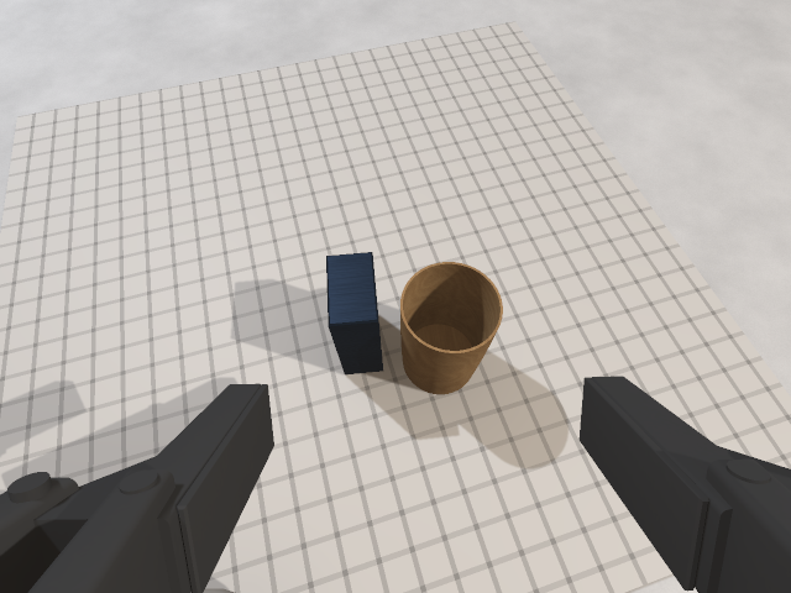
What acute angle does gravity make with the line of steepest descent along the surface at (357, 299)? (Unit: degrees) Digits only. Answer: 90
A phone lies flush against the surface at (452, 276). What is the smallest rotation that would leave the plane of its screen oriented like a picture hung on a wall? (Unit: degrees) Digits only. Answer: 0
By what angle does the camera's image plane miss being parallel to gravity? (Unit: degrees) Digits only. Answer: 62
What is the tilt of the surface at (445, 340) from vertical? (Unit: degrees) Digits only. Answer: 90
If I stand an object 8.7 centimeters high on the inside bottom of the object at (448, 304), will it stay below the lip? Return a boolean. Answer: False
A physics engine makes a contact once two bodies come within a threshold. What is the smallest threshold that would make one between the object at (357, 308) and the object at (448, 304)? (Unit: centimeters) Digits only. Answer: 0.9
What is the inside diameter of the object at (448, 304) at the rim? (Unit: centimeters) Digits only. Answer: 4.0
